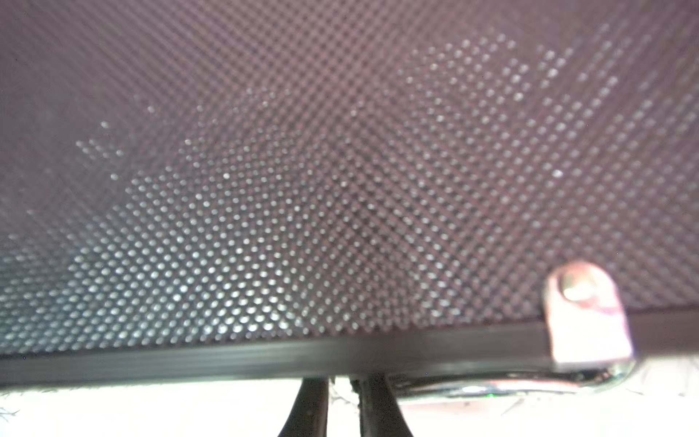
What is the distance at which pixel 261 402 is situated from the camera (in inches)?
4.27

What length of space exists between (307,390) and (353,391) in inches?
1.41

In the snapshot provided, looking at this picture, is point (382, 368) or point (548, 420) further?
point (548, 420)

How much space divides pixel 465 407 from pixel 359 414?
44 mm

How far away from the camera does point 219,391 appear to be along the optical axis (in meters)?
0.110

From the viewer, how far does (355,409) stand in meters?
0.103

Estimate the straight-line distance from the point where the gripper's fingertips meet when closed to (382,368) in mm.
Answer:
58

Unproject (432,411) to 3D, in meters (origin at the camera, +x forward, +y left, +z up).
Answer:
(0.101, -0.037, -0.076)

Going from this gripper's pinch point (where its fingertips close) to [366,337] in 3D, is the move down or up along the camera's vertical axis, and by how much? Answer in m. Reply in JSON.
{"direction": "up", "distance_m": 0.030}

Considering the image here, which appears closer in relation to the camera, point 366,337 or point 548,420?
point 366,337

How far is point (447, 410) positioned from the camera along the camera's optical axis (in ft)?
0.330

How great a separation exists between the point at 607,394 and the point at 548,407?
0.022 m

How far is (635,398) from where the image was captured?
0.309 ft

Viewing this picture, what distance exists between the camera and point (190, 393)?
112mm

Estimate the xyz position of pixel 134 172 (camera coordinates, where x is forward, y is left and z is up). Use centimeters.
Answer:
(5.6, 4.8, 0.9)

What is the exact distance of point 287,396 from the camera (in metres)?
0.108

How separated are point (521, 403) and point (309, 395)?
9.0 centimetres

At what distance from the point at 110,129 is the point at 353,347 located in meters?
0.072

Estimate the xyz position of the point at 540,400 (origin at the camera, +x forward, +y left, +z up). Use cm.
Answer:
(9.7, -7.8, -6.9)

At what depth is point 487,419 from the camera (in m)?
0.099

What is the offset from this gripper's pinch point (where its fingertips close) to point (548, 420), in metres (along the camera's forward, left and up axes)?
(0.002, -0.081, -0.025)

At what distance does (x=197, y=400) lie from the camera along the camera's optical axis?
11.1cm
